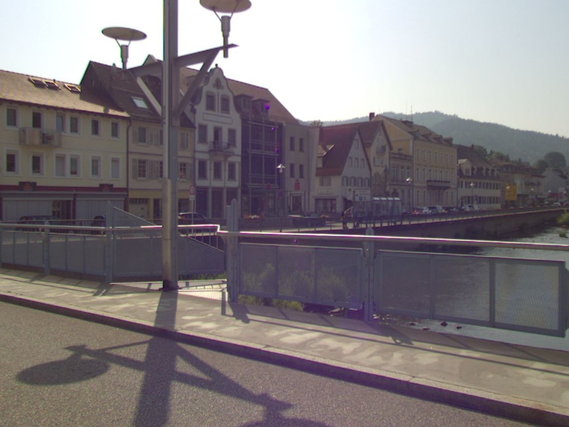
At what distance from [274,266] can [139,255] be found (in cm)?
353

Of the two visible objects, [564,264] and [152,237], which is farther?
[152,237]

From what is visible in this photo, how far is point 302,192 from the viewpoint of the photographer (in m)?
67.7

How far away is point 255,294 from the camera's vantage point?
26.6m

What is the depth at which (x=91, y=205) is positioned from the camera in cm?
4304

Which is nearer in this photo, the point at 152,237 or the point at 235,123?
the point at 152,237

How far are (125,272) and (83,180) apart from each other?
116 feet

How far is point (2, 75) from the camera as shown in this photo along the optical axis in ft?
139

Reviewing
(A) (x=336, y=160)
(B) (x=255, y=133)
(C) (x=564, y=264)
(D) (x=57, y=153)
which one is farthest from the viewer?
(A) (x=336, y=160)

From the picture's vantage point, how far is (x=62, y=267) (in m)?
10.9

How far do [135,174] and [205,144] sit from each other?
9.26 metres

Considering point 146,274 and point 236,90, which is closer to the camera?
point 146,274

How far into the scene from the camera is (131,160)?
4622 centimetres

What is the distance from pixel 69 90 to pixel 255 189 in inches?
909

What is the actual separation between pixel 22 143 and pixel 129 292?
17017mm

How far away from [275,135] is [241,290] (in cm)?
3940

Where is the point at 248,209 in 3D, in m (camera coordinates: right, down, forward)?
(-3.95, -0.47, 59.32)

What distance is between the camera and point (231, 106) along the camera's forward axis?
56.5 meters

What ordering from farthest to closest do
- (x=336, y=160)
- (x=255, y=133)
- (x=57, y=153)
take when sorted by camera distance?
(x=336, y=160) > (x=255, y=133) > (x=57, y=153)

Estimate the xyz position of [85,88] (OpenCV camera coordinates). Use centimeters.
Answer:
(-1834, -1111, 4933)

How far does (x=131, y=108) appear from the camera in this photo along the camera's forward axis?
4749 centimetres

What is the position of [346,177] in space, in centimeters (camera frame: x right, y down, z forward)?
(876, -493, 7625)

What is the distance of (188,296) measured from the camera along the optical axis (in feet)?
85.4
